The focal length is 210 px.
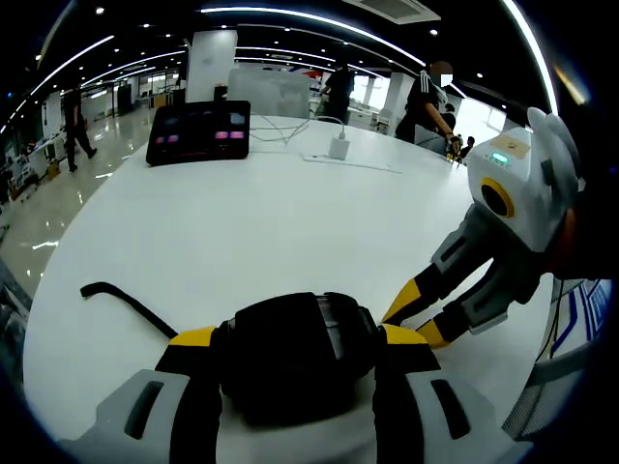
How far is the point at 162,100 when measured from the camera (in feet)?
10.60

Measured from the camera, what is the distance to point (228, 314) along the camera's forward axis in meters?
0.16

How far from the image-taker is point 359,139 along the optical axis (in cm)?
77.5

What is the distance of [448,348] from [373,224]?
0.672ft

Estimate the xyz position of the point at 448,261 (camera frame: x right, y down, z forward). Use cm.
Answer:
(11.4, 2.1, 13.1)

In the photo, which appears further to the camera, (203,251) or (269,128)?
(269,128)

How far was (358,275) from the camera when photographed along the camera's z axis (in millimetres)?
216

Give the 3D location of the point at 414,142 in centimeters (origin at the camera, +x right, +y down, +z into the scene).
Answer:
(78.7, -65.9, 119.3)

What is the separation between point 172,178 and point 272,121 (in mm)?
618

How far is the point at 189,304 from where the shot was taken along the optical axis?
154mm

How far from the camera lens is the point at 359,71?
475.3 cm

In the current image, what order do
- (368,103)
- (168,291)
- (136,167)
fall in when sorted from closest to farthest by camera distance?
(168,291)
(136,167)
(368,103)

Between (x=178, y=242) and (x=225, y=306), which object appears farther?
(x=178, y=242)

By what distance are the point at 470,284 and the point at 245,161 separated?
47.0cm

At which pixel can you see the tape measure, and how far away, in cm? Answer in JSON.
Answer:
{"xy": [295, 353], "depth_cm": 7.2}

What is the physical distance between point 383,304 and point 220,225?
208 mm

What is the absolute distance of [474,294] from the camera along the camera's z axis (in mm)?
101

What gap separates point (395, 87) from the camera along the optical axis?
174.62 inches
